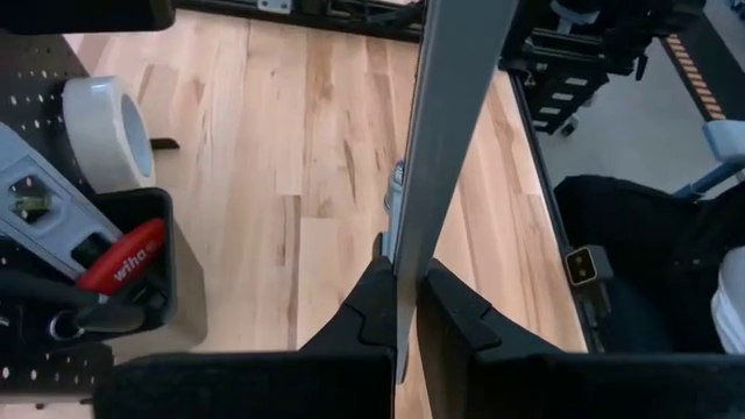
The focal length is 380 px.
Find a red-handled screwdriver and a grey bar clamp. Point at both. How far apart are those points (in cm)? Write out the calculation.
Red-handled screwdriver: pixel (122, 253), depth ~ 25.1 cm
Grey bar clamp: pixel (448, 128), depth ~ 6.3 cm
Offset in the image plane ~ 18.6 cm
Depth offset = 25.1 - 6.3 = 18.8 cm
Straight-line distance = sqrt(offset in the image plane**2 + depth offset**2) = sqrt(18.6**2 + 18.8**2) = 26.4 cm
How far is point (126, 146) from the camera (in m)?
0.332
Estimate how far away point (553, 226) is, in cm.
55.9
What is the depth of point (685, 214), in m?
0.737
